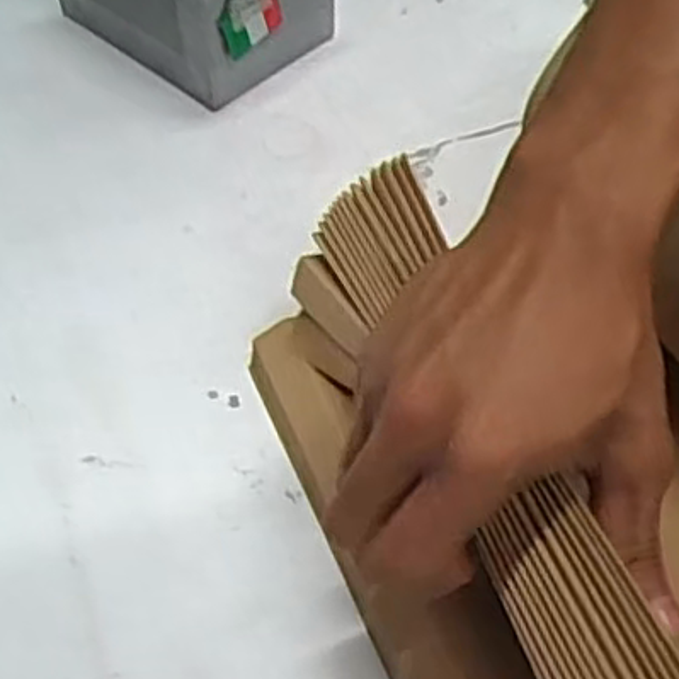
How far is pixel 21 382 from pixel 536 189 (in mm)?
255

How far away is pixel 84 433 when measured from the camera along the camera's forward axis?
1.468ft

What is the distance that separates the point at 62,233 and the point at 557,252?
293 mm

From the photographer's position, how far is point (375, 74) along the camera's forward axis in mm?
609

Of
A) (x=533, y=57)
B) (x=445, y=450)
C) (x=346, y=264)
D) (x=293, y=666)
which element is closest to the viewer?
(x=445, y=450)

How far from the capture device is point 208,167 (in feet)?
1.83

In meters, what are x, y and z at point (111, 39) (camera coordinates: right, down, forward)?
(-0.133, -0.173, 0.628)

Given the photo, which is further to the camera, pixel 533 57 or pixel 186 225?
pixel 533 57

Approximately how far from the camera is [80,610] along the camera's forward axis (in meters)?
0.40

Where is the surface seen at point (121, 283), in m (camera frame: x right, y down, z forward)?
(-0.104, -0.026, 0.507)

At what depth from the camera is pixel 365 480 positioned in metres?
0.33

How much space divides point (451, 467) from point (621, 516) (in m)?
0.07

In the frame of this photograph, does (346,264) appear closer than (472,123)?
Yes

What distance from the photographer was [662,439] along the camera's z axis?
323mm

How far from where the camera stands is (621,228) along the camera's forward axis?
0.31 metres

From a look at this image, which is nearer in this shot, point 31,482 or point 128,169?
point 31,482

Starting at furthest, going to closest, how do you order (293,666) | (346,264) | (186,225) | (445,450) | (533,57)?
(533,57)
(186,225)
(346,264)
(293,666)
(445,450)

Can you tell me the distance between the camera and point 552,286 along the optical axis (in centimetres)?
31.4

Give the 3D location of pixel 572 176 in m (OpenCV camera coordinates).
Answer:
(0.071, -0.049, 0.324)

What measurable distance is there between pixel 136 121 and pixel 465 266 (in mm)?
301

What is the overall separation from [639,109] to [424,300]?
86mm

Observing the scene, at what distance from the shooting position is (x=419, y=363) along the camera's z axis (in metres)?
0.32

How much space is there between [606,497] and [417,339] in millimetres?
78
